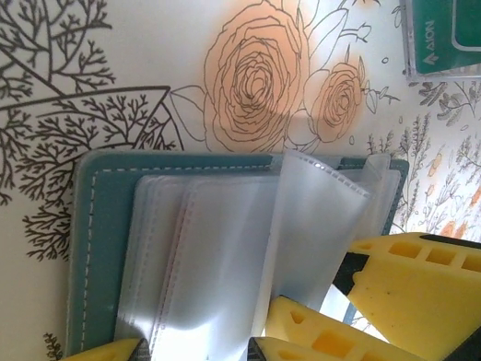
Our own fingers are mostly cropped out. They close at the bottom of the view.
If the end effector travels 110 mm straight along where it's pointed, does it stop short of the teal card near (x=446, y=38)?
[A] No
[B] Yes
A
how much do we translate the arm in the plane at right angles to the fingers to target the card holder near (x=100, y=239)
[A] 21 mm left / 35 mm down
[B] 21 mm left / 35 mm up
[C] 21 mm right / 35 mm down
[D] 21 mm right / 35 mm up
B
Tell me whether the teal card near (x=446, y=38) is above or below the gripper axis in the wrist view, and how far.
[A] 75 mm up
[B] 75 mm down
A
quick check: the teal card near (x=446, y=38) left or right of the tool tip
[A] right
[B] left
A
